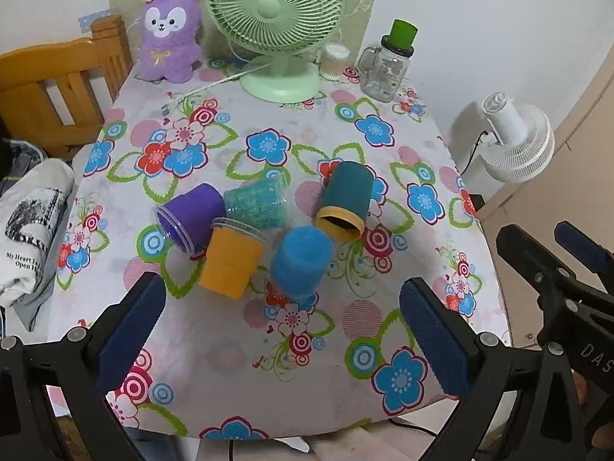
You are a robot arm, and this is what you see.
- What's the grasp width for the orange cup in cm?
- It's about 6.0 centimeters across.
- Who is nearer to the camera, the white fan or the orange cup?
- The orange cup, by the look of it.
